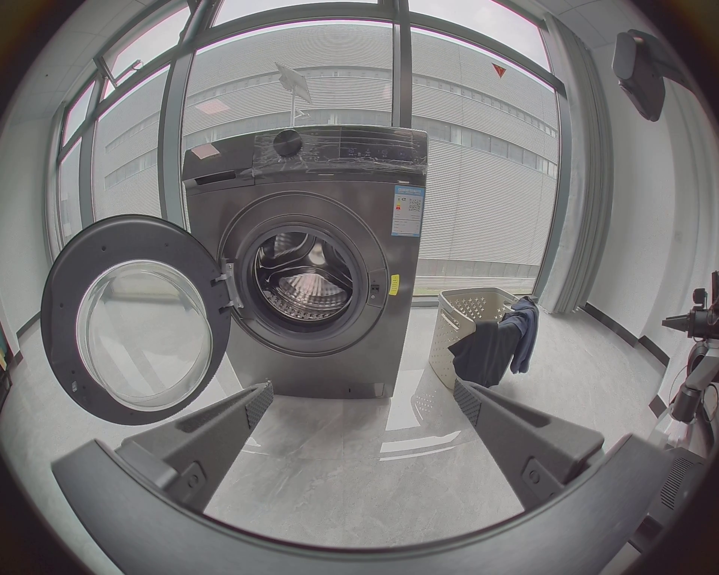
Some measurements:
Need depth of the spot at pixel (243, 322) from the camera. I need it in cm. 52.1
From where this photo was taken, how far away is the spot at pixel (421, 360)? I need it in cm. 86.6
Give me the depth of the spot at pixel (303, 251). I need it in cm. 69.3
